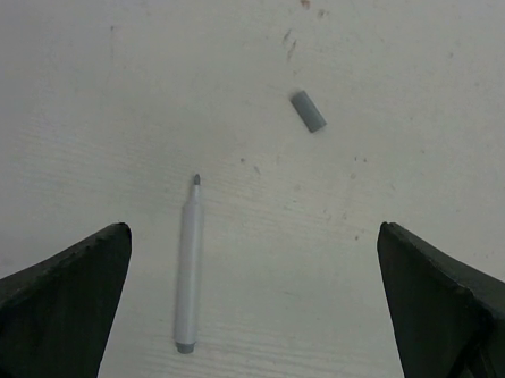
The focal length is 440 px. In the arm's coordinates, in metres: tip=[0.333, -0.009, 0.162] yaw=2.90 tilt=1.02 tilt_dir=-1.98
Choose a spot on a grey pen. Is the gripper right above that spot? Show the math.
Grey pen: pixel (192, 217)
Going straight down, the gripper lands at: (205, 225)
Gap right in the picture ~ -0.010 m
Gap up in the picture ~ 0.006 m
Picture right, in the arm's axes = (cos(yaw), sin(yaw)) = (cos(2.90), sin(2.90)) = (-0.971, 0.239)
Picture up, in the arm's axes = (-sin(yaw), cos(yaw)) = (-0.239, -0.971)
Move = gap right * picture right + gap up * picture up = -0.010 * (-0.971, 0.239) + 0.006 * (-0.239, -0.971) = (0.008, -0.008) m
Goal = tip + move = (0.333, -0.009) + (0.008, -0.008) = (0.341, -0.017) m
Distance to move = sqrt(0.008**2 + (-0.008)**2) = 0.011 m
Lined up (within 0.02 m)? 0.011 < 0.02, so yes
